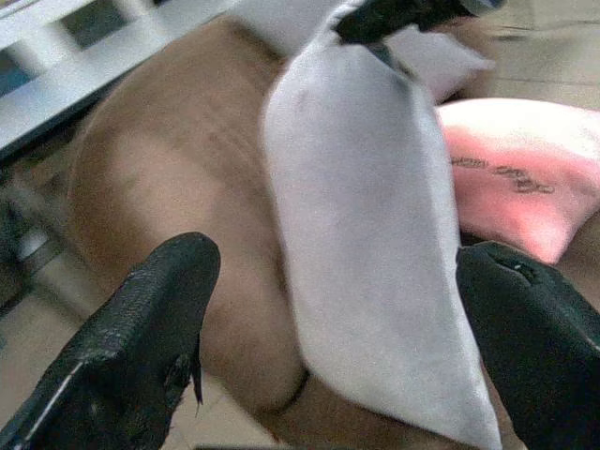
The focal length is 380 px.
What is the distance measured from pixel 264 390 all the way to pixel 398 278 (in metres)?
0.228

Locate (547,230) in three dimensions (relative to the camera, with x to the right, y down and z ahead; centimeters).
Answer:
(26.8, 0.7, 42.1)

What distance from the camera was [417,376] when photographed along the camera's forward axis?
37.4cm

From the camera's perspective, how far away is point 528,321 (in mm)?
73

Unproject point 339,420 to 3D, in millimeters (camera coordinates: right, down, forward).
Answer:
(43, 249, 481)

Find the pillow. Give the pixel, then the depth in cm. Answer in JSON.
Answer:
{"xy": [366, 245], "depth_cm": 36.4}

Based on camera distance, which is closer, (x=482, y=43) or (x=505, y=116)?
(x=505, y=116)

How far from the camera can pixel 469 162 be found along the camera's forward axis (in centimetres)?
48.4

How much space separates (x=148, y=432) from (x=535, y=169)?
50.2 cm

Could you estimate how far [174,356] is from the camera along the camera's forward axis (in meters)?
0.074

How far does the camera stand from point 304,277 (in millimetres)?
416

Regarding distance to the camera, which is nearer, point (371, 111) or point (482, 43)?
point (371, 111)

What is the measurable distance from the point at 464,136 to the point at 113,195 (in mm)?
461

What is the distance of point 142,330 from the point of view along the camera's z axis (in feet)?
0.205

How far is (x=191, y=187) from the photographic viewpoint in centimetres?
56.3

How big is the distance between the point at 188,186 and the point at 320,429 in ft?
1.246

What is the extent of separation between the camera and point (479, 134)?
19.89 inches
